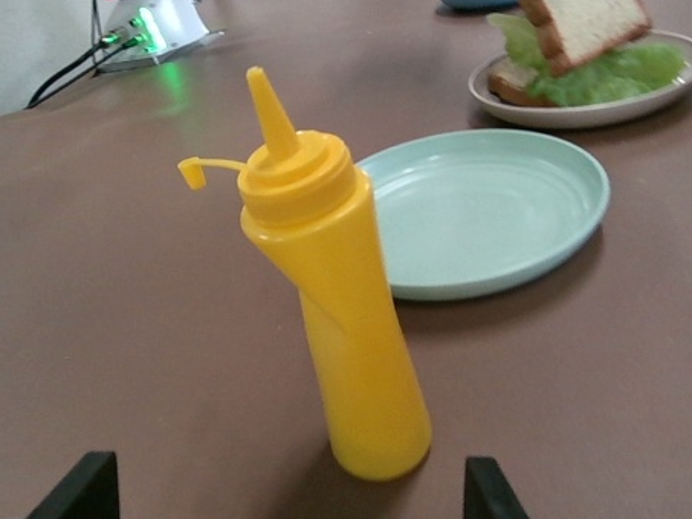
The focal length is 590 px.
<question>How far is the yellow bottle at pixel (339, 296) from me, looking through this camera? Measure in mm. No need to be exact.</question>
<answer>around 205 millimeters</answer>
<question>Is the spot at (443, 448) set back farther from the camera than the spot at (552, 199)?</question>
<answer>no</answer>
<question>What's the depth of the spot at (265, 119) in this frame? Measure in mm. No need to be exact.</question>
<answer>around 190 millimeters</answer>
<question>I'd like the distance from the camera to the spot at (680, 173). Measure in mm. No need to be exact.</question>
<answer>around 402 millimeters</answer>
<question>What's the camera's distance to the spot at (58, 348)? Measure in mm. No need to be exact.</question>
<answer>around 394 millimeters</answer>
